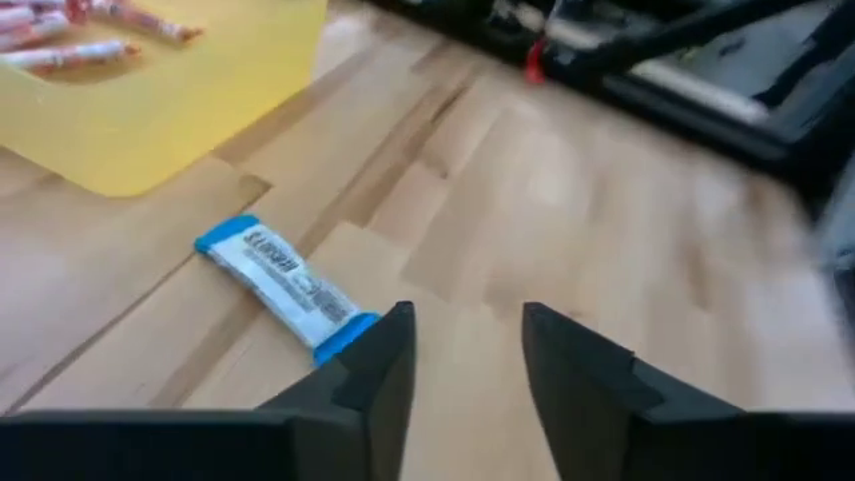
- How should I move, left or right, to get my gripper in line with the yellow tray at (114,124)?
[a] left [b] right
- a
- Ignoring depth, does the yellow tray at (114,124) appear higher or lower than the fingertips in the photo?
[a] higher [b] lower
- a
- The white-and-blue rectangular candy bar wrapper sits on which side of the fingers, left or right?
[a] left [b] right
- a
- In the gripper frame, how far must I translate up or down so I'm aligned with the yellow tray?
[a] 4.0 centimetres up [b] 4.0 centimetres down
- a
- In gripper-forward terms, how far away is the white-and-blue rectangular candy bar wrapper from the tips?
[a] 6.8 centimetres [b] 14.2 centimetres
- a
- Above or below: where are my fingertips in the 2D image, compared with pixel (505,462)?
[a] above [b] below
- a
